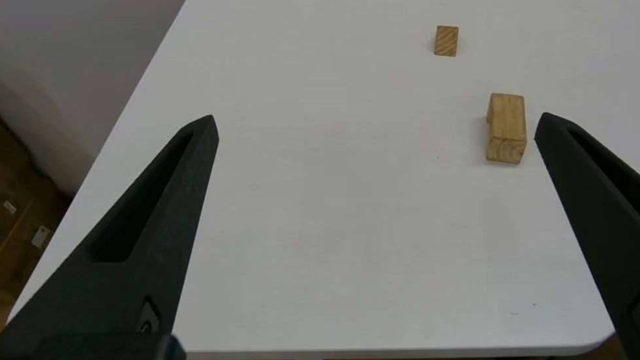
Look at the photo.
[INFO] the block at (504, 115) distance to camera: 0.38 m
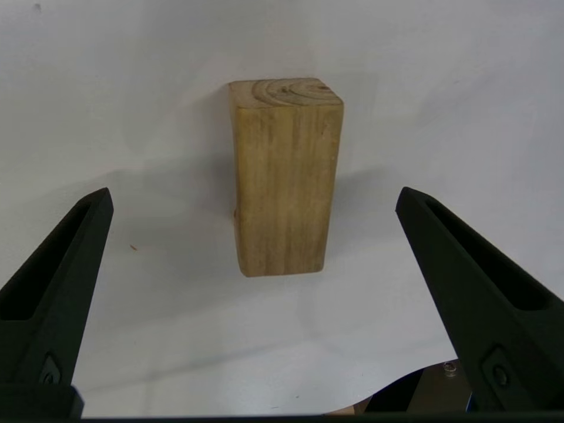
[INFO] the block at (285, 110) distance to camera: 0.10 m
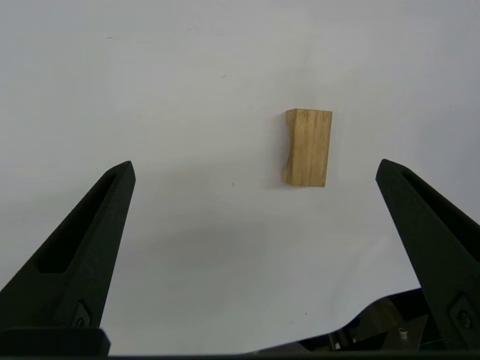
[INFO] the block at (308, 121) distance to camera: 0.24 m
